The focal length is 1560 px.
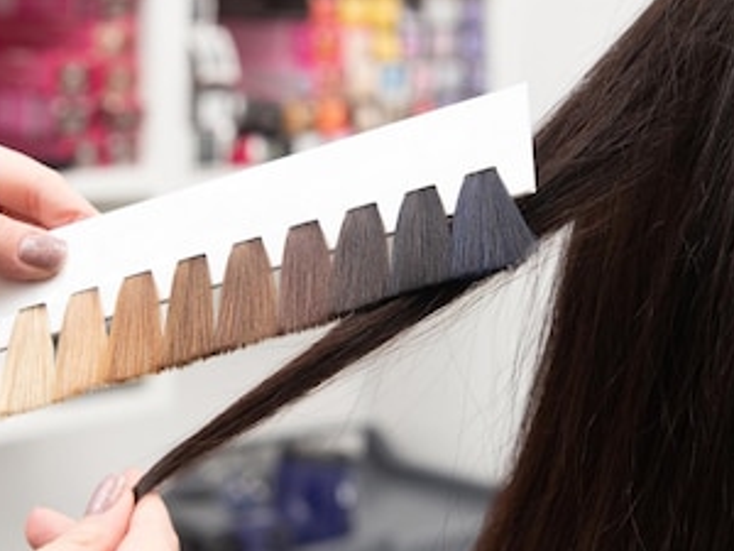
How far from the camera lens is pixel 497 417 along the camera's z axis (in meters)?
2.71

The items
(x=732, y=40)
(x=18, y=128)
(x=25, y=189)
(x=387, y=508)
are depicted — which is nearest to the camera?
(x=732, y=40)

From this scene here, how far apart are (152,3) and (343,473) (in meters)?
0.76

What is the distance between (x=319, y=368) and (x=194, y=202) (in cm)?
12

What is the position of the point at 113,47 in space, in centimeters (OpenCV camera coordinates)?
(-35, -32, 220)

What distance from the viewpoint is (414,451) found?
2.94 m

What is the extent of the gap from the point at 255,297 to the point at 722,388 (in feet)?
0.79

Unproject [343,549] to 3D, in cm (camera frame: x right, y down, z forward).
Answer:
(-3, 41, 231)

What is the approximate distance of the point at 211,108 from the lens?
234 centimetres

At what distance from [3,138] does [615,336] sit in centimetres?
147

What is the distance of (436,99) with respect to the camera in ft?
8.86

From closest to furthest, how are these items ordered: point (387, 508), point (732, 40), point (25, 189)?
1. point (732, 40)
2. point (25, 189)
3. point (387, 508)

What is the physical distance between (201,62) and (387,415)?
88 cm

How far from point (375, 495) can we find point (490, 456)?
0.82 feet

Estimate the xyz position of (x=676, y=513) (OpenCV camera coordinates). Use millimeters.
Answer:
(162, 124, 810)

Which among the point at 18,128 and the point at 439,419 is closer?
the point at 18,128

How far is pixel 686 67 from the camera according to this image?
790 millimetres

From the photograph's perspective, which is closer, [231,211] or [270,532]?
[231,211]

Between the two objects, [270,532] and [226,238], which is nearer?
[226,238]

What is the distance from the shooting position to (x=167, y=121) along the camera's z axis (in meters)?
2.25

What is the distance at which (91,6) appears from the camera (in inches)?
86.0

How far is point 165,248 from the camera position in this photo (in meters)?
0.82

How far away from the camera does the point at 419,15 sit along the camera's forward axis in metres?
2.69
